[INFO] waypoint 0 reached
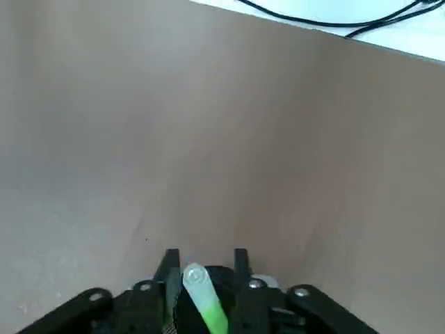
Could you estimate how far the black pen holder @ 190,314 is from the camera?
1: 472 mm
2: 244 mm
2: 244 mm
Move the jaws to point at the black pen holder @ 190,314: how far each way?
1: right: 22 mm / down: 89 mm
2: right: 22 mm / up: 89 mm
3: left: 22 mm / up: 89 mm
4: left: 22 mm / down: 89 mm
4: left: 22 mm / down: 89 mm
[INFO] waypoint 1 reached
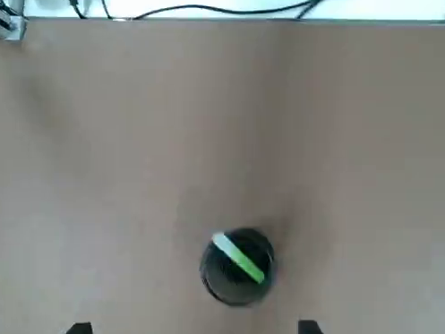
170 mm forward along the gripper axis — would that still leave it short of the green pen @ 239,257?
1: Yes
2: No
1: Yes
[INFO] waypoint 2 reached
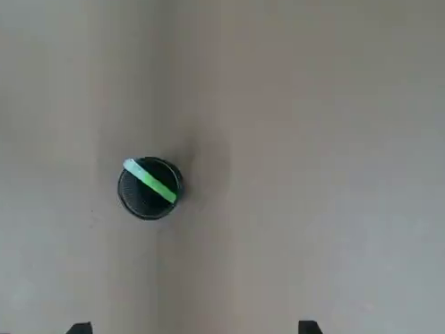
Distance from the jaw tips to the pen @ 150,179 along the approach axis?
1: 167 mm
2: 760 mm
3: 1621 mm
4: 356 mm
4: 356 mm
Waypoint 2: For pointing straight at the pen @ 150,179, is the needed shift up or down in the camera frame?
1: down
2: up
2: up
